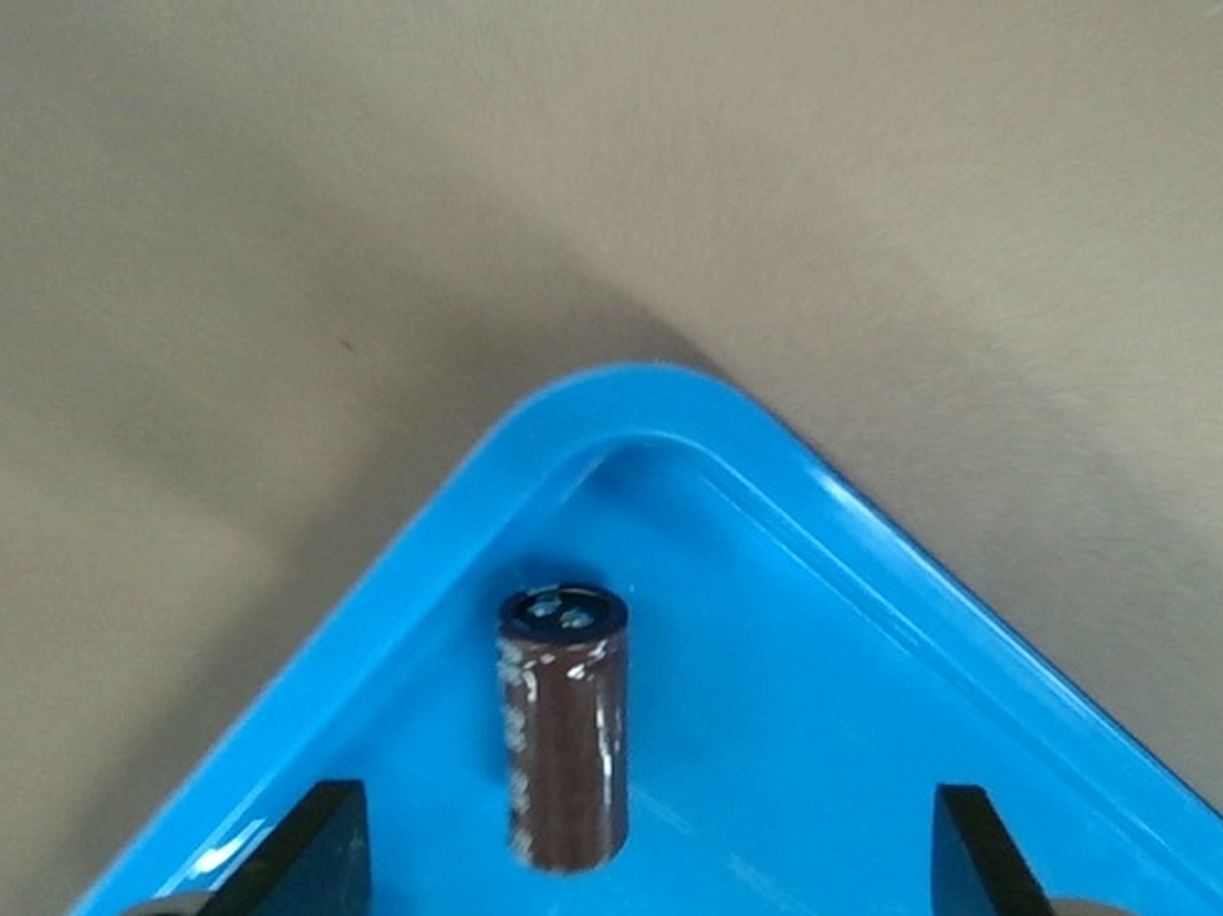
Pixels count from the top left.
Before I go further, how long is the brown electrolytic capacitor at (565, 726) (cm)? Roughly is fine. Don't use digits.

seven centimetres

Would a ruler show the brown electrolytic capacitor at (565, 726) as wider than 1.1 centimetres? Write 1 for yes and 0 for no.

1

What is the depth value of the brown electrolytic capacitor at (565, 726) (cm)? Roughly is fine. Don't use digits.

twenty-one centimetres

